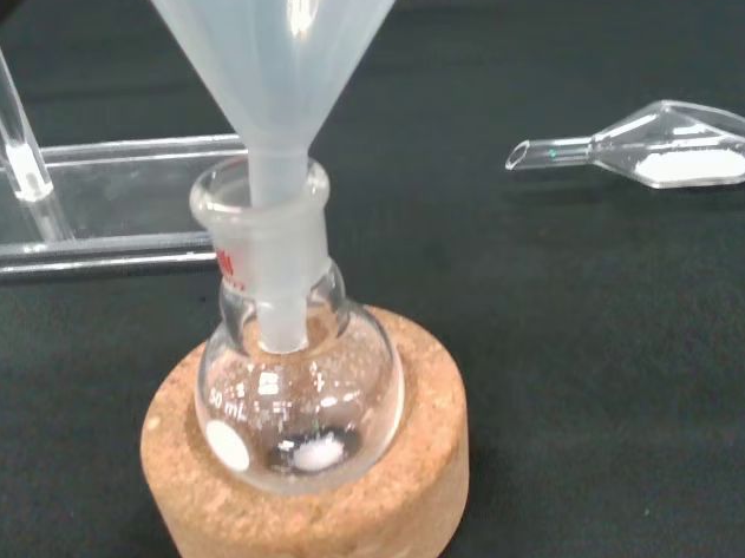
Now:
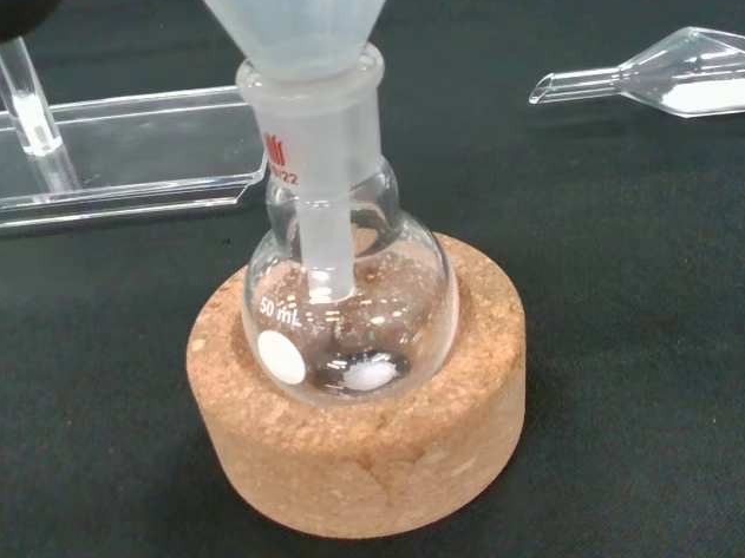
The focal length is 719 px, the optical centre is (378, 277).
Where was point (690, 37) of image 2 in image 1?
[661, 112]
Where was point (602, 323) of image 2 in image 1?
[552, 404]
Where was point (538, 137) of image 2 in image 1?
[512, 202]
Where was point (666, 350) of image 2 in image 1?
[609, 436]
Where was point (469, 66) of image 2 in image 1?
[454, 122]
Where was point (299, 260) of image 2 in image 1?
[248, 354]
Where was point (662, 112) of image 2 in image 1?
[635, 182]
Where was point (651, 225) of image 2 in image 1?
[609, 302]
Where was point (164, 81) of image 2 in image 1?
[159, 124]
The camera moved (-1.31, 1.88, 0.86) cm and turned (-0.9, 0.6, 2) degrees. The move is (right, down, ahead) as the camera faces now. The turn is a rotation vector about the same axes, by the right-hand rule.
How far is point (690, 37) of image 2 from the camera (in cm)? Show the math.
Match in image 1: (661, 112)
Lens distortion: small
With the camera's turn undone = (661, 112) rotated by (0.9, -0.6, -2) degrees = (647, 91)
Disparity in y = 91 - 37 = 54 px
Pixels from centre = 91 - 277 = -186 px
Depth = (focal length * move down - pixels from centre * move ahead) / disparity = (719 * 1.88 - (-186) * 0.86) / 54 = (1351.72 - (-159.96)) / 54 = 1511.68 / 54 = 28.0 cm
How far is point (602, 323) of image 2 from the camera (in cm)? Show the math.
Match in image 1: (552, 404)
Lens distortion: small
With the camera's turn undone = (552, 404) rotated by (0.9, -0.6, -2) degrees = (548, 386)
Disparity in y = 386 - 323 = 63 px
Pixels from centre = 386 - 277 = 109 px
Depth = (focal length * move down - pixels from centre * move ahead) / disparity = (719 * 1.88 - 109 * 0.86) / 63 = (1351.72 - 93.74) / 63 = 1257.98 / 63 = 20.0 cm
